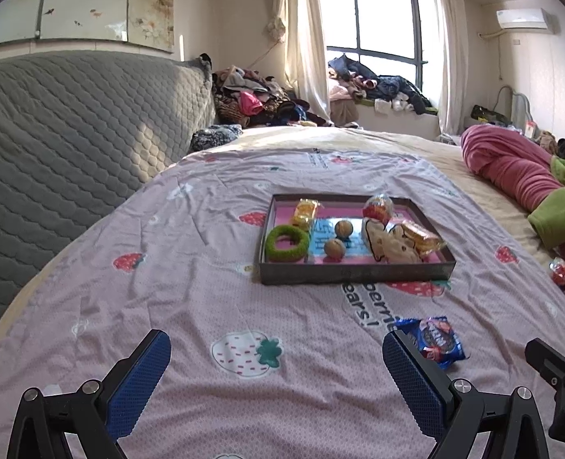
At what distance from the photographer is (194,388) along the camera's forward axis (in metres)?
0.200

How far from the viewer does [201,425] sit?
165mm

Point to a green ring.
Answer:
(287, 243)

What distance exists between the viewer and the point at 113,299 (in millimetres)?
297

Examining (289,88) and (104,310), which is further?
(289,88)

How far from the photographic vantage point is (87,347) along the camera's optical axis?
0.724ft

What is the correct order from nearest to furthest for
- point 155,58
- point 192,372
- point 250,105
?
point 192,372
point 155,58
point 250,105

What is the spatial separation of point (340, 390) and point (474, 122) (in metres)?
3.442

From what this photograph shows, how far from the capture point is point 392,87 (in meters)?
2.438

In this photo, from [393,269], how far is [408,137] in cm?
149.3

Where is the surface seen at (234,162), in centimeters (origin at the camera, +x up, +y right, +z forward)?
(22.3, -15.8, 81.5)

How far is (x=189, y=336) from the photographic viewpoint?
0.255 metres

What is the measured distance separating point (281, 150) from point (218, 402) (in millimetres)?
893

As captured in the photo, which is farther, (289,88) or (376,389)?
(289,88)

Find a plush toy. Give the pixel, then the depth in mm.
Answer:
(392, 244), 346 mm

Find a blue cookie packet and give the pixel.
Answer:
(437, 340)

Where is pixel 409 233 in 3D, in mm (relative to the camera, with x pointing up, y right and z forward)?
(-2, 210, 384)

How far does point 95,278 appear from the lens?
33.3 cm

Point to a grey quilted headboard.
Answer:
[57,133]

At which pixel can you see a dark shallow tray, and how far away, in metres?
[349, 273], 0.339 metres

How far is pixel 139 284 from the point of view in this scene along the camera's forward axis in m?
0.329

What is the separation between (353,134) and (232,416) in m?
1.521
